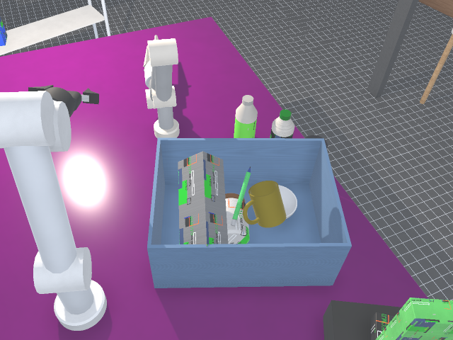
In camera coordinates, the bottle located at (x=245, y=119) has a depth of 117.9 cm.
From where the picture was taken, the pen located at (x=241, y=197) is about 98.7 cm away.
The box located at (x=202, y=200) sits 88.5 cm from the camera.
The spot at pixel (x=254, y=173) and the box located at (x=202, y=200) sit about 28.2 cm from each other.
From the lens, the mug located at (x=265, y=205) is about 97.5 cm away.
